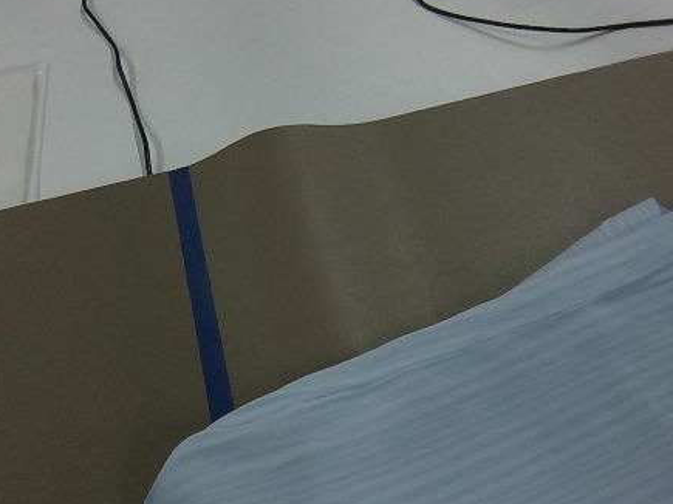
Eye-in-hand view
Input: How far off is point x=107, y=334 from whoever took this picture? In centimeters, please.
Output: 30.3
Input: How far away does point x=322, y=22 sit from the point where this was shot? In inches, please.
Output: 22.9
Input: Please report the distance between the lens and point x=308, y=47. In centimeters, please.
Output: 56.7
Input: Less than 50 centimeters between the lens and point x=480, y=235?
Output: Yep.
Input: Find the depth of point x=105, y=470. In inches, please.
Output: 10.6
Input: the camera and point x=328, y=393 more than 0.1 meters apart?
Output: Yep.
